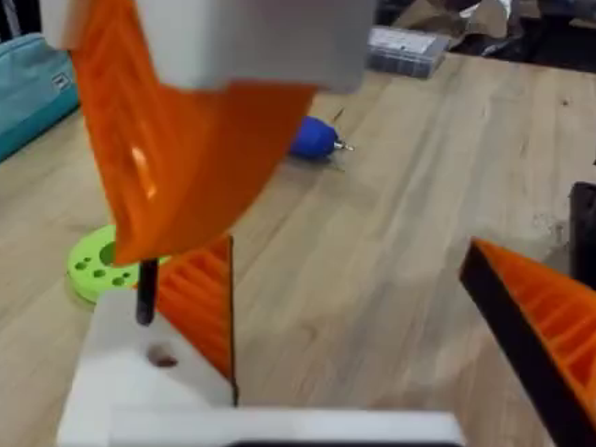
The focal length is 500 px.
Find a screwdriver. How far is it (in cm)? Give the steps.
Location: (319, 142)
Endpoints: (316, 160), (330, 127)
Span in the image = sqrt((330 - 316)**2 + (160 - 127)**2) = 36 px
Actual span ~ 3.8 cm
Distance = focal length * actual span / span in the image = 500 * 3.8 / 36 = 52.8 cm
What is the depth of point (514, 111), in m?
0.685
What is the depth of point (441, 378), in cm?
34.3
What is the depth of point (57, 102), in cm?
65.6
